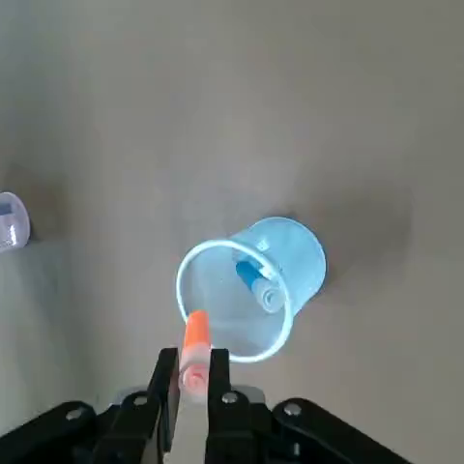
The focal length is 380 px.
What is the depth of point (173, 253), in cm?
39.8
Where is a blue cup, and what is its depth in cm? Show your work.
Position in the image: (253, 277)
Endpoints: (202, 243), (295, 314)
Span in pixels = √((295 - 202)² + (314 - 243)²) = 117 px
True span ≈ 8.0 cm
Depth = focal length · true span / span in pixels = 380 · 8.0 / 117 = 26.0 cm
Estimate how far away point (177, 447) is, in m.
0.466
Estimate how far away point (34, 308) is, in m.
0.565
